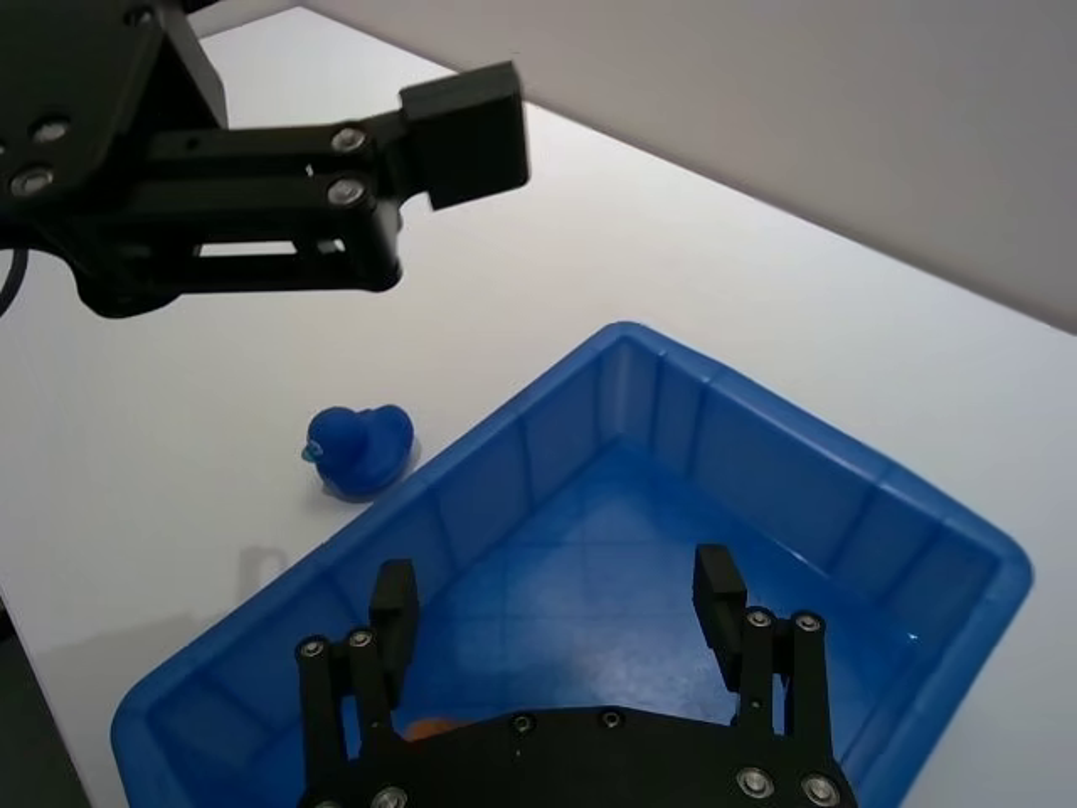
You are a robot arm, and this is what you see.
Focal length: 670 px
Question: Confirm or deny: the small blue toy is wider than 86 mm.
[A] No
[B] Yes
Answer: A

